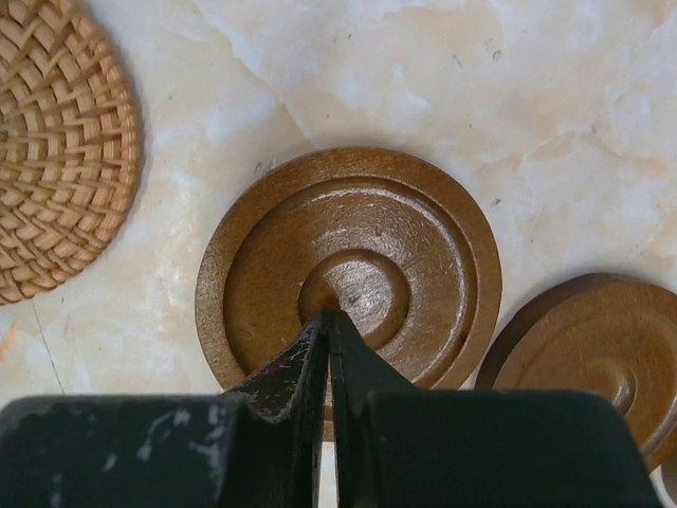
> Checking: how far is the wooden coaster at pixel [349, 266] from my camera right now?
14.5 centimeters.
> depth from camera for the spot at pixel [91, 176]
12.5 centimeters.
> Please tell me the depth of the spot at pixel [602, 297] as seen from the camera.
16.4 centimeters.
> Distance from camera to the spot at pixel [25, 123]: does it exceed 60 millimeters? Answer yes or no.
Yes.
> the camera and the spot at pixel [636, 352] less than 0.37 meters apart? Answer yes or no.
Yes.
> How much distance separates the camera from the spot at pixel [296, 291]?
14.5 centimeters.
